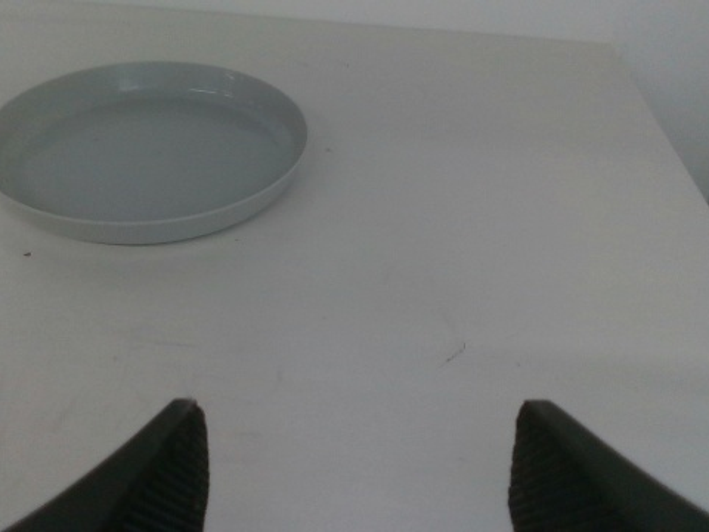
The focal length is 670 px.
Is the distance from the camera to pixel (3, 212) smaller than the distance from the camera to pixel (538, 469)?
No.
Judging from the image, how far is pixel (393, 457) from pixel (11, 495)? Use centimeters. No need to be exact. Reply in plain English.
The real-world distance between pixel (393, 457) and pixel (11, 495) is approximately 14 centimeters.
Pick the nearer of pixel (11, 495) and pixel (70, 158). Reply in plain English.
Measured from the camera, the closer of pixel (11, 495) and pixel (70, 158) is pixel (11, 495).
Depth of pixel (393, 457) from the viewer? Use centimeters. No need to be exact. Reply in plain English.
The depth of pixel (393, 457) is 26 centimeters.
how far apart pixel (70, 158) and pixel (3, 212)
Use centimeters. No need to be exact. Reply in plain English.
Between pixel (70, 158) and pixel (3, 212), the distance is 5 centimeters.
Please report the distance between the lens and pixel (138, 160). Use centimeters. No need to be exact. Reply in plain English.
Along the camera's viewing axis, pixel (138, 160) is 40 centimeters out.
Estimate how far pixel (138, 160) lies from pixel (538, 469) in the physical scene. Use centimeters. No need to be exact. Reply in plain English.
Going straight from pixel (538, 469) to pixel (138, 160) covers 35 centimeters.
